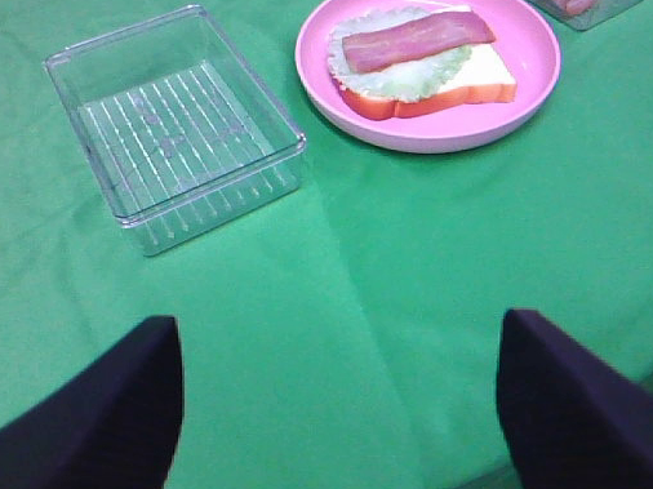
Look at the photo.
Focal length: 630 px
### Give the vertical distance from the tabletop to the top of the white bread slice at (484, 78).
The top of the white bread slice at (484, 78) is 2.4 cm above the tabletop.

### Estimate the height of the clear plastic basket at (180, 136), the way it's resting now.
As it sits, the clear plastic basket at (180, 136) is 5.0 cm tall.

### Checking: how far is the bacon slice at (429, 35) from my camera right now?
The camera sees the bacon slice at (429, 35) at a depth of 52.2 cm.

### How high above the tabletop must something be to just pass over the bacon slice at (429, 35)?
The top of the bacon slice at (429, 35) is 3.3 cm above the tabletop.

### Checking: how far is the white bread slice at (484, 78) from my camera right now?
The depth of the white bread slice at (484, 78) is 50.1 cm.

